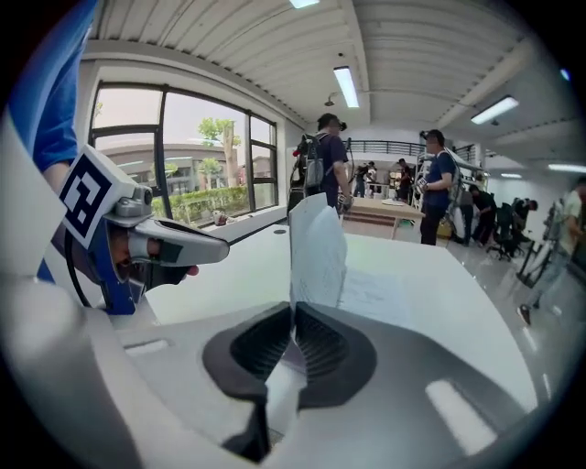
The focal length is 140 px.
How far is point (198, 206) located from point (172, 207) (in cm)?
43.0

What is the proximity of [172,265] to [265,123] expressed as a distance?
3874mm

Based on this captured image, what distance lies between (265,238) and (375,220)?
3525mm

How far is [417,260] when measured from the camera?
1.097ft

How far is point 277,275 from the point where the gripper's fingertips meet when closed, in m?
0.220

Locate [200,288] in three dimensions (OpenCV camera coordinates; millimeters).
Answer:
(-212, 120, 266)

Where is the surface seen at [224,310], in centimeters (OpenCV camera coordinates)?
(-12.7, 13.7, 21.7)

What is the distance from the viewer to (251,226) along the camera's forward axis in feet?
8.778

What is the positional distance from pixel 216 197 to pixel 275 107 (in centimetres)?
234.8

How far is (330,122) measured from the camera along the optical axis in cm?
96.8

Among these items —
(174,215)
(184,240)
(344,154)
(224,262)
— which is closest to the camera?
(184,240)

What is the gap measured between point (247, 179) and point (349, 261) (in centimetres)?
289.3

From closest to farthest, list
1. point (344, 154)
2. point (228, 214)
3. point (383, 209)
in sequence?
point (344, 154)
point (383, 209)
point (228, 214)

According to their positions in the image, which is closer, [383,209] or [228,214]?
[383,209]

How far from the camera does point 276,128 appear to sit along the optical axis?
300.3 cm

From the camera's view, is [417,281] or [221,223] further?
[221,223]

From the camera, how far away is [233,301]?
237mm

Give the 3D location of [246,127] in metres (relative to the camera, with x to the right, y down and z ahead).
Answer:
(-0.976, -2.202, 2.318)

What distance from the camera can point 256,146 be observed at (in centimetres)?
273.9

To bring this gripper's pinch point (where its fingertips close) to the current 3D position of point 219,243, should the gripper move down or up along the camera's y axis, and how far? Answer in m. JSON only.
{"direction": "up", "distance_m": 0.044}

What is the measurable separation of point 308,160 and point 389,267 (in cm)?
88.1

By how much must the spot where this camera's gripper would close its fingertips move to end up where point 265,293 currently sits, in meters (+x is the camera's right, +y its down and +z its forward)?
(-0.050, 0.065, 0.156)

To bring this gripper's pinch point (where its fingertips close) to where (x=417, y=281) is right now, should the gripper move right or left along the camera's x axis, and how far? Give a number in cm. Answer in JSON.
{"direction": "right", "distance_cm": 29.8}

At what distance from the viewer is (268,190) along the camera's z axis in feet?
11.273

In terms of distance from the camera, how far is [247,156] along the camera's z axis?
2.533m

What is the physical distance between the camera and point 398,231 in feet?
8.853
